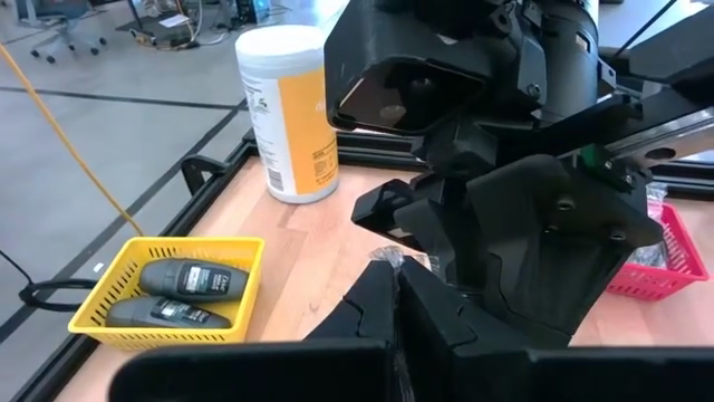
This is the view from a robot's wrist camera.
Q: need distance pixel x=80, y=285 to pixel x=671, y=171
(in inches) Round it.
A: 64
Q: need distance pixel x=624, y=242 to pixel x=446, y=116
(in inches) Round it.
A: 3
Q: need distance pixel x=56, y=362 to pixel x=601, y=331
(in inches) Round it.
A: 21
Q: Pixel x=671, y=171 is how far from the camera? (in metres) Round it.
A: 0.52
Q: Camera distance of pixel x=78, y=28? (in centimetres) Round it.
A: 420
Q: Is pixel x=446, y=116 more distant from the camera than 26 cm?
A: no
